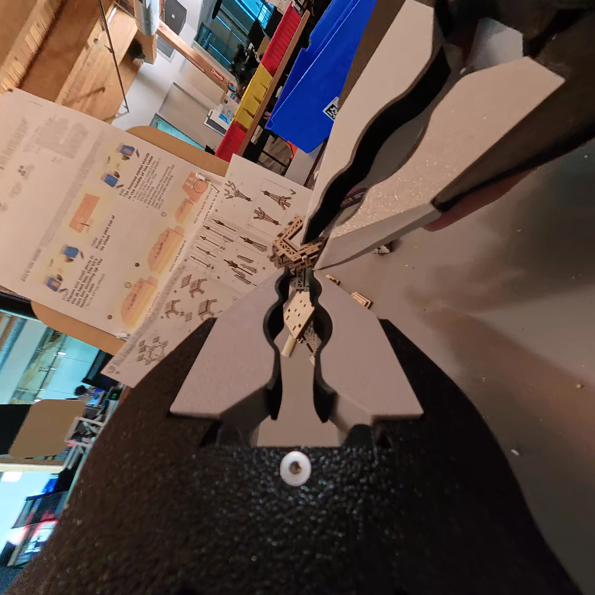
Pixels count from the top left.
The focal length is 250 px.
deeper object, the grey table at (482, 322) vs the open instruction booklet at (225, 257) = the open instruction booklet
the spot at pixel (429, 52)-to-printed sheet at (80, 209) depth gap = 0.288 m
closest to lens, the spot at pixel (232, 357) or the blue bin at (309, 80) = the spot at pixel (232, 357)
